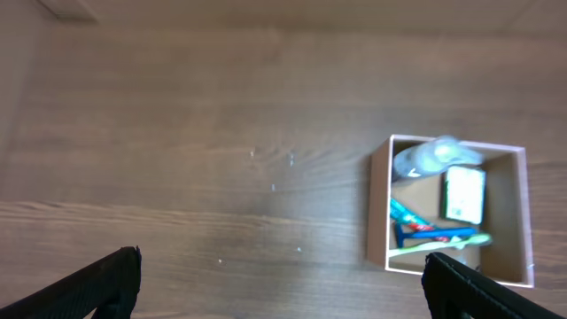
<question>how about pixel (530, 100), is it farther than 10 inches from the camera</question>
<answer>yep</answer>
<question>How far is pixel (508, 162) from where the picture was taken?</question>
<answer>about 16.4 inches</answer>
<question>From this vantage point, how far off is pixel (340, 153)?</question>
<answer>about 20.3 inches</answer>
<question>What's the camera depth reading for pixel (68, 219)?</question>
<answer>about 19.7 inches</answer>
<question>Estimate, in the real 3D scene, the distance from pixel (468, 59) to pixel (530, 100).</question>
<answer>about 5.2 inches</answer>
